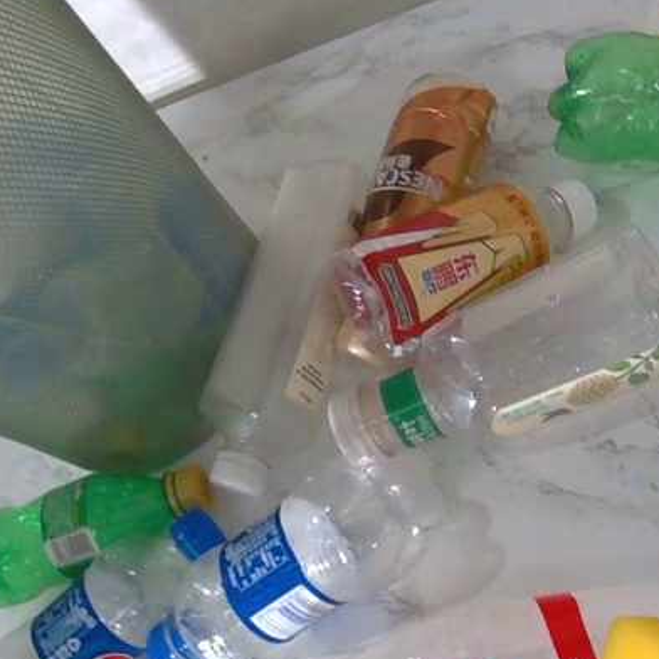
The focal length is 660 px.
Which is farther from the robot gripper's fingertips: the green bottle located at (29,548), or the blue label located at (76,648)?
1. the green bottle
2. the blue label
1
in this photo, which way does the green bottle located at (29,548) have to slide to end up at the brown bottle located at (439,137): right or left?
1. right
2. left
1
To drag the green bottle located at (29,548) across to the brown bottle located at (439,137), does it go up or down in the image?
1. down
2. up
2
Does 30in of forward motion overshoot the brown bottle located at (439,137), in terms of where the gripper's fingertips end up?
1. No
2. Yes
2
